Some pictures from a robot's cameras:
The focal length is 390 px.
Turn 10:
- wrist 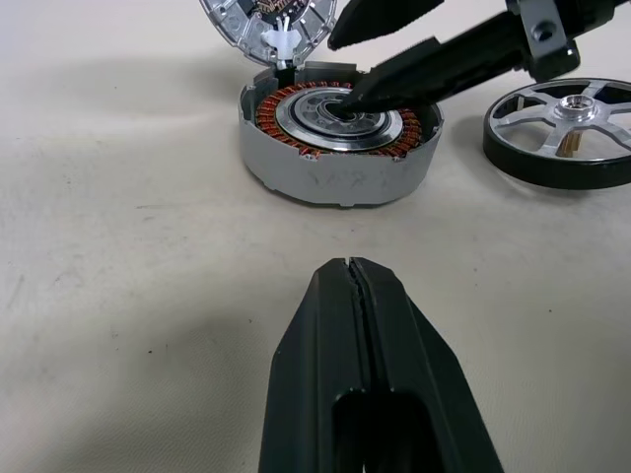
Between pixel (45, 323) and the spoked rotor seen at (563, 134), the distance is 22.7 cm.
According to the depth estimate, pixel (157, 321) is 12.6 cm from the camera.
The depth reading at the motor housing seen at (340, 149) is 16.2 cm.
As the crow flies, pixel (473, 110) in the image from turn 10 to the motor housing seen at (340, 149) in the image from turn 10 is 12.9 cm.
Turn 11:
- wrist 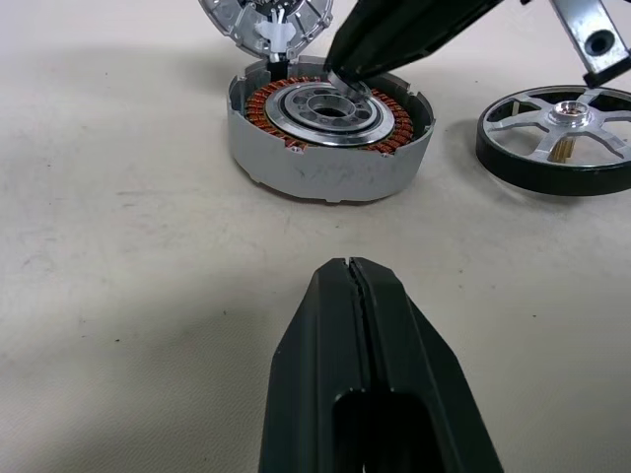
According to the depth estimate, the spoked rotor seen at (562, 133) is 18.2 cm from the camera.
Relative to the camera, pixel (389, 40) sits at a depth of 14.1 cm.
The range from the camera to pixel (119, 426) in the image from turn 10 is 10.4 cm.
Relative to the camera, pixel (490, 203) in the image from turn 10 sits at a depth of 18.1 cm.
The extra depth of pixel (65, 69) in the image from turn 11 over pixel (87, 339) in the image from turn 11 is 11.5 cm.
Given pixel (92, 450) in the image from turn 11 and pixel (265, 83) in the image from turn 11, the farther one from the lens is pixel (265, 83) in the image from turn 11.
